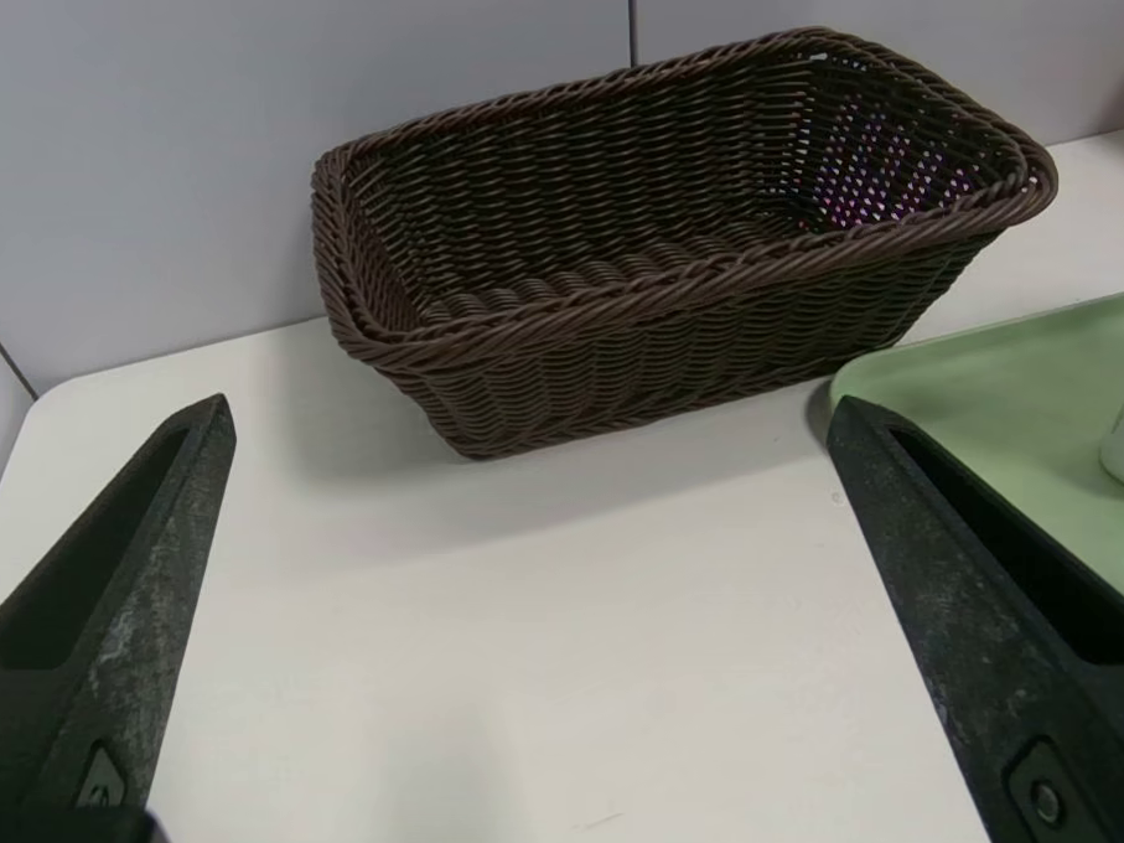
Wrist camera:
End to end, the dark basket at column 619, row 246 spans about 0.29 meters.
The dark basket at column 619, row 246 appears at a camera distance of 0.48 meters.
